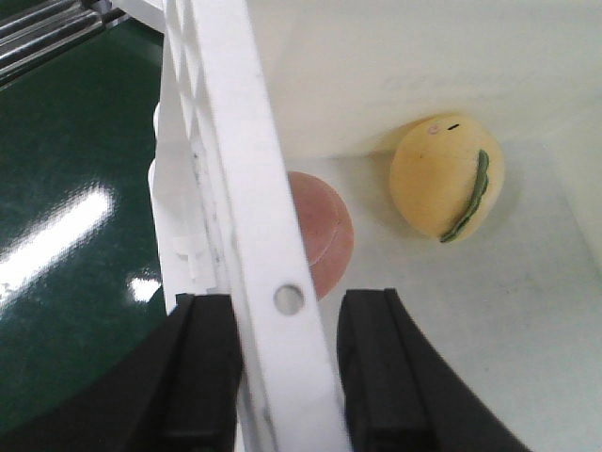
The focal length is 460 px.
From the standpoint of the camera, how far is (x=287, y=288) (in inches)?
3.55

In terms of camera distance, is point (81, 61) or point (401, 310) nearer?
point (401, 310)

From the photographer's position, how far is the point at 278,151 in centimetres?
10.4

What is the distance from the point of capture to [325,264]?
0.276 m

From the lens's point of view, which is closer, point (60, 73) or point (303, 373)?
point (303, 373)

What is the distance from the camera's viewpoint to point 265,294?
89 mm

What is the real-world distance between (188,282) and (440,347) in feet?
0.622

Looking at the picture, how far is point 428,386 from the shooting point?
7.5cm

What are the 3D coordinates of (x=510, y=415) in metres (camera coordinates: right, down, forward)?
(0.158, 0.152, 0.338)

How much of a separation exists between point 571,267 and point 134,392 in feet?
1.397

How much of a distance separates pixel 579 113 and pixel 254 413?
0.413 metres

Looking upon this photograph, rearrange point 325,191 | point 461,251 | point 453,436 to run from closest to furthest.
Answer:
point 453,436 → point 325,191 → point 461,251

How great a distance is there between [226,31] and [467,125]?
0.247 meters

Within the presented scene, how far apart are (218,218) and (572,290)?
38.5cm

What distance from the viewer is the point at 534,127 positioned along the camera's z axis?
41.1 centimetres

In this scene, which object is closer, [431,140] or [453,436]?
[453,436]

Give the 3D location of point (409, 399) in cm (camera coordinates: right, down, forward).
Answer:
(1.9, 3.0, 7.3)

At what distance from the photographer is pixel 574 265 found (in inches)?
16.00

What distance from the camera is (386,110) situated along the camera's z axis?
31.4 cm

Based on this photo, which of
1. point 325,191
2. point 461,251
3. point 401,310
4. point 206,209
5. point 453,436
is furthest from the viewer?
point 461,251

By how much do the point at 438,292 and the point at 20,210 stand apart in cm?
33.9

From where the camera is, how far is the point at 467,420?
0.068m

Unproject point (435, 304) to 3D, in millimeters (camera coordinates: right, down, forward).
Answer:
(109, 75, 352)
